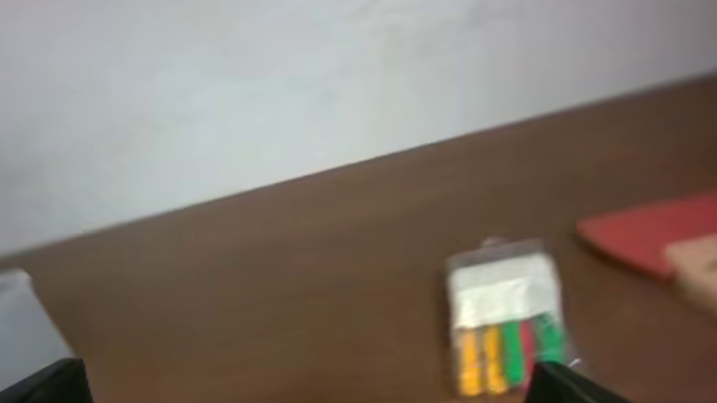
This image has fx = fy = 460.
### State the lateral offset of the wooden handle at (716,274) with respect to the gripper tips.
24.5 centimeters right

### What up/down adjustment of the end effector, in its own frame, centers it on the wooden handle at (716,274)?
7.3 centimeters down

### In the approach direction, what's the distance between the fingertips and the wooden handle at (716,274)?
15.9 centimeters

